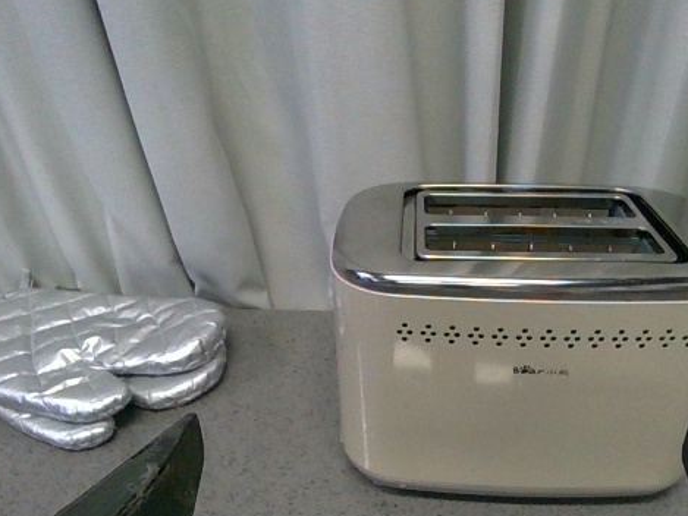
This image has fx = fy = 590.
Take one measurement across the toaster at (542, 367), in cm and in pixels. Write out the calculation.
Real span: about 21.9 cm
Endpoints: (540, 496), (546, 187)
Span in the image = sqrt((546 - 540)^2 + (496 - 187)^2) = 309 px
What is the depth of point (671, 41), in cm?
48.9
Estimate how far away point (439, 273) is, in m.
0.317
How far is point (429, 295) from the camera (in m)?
0.317
